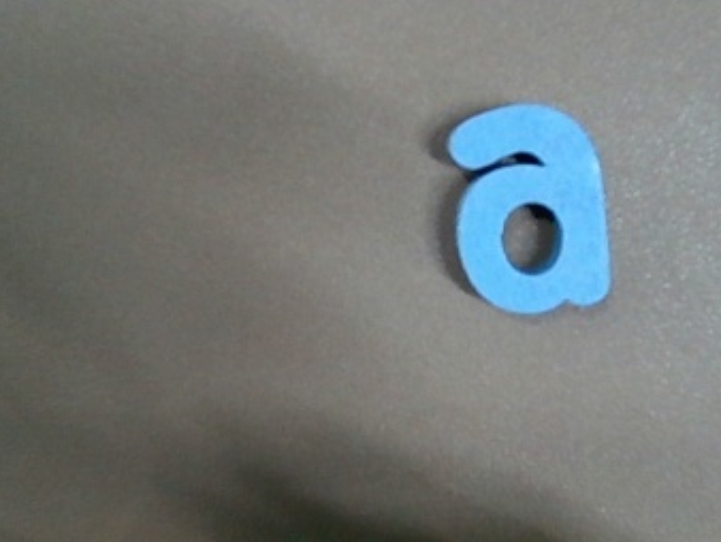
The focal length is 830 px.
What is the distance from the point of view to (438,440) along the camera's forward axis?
0.469ft

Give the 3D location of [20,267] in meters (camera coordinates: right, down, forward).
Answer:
(-0.057, 0.000, 0.143)

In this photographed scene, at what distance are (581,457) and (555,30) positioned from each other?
7.3 centimetres

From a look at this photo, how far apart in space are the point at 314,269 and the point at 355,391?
0.073ft

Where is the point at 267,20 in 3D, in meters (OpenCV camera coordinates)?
(-0.015, -0.041, 0.137)

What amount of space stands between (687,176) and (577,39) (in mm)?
29

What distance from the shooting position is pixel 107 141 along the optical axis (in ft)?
0.459

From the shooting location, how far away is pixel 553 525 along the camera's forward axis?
14.4 cm

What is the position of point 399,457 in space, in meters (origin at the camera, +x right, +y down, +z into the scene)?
(0.007, 0.033, 0.144)

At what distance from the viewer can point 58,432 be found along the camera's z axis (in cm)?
14.6

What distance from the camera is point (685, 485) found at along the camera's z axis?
142 mm

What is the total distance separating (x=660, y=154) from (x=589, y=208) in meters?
0.017

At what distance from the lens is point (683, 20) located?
0.439 ft

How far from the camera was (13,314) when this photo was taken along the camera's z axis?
14.4 centimetres

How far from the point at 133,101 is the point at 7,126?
2.2cm

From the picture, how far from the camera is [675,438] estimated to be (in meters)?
0.141

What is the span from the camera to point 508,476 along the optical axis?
14.3 centimetres

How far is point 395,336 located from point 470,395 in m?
0.017
